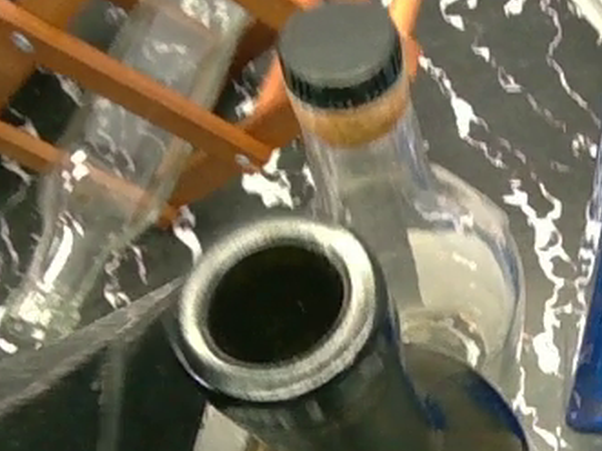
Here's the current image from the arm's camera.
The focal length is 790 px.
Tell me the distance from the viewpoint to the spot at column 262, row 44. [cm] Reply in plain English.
The spot at column 262, row 44 is at a depth of 48.3 cm.
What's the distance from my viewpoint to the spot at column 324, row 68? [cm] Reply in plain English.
The camera sees the spot at column 324, row 68 at a depth of 17.9 cm.
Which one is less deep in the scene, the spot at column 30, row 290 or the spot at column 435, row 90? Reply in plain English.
From the camera's viewpoint, the closer of the spot at column 30, row 290 and the spot at column 435, row 90 is the spot at column 30, row 290.
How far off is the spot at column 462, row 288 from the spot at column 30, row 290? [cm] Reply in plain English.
Straight-line distance, the spot at column 30, row 290 to the spot at column 462, row 288: 22.4 cm.
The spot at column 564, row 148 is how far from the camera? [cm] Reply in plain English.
The spot at column 564, row 148 lies at roughly 45.1 cm from the camera.
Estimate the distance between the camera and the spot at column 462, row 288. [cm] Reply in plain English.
The range from the camera to the spot at column 462, row 288 is 23.6 cm.
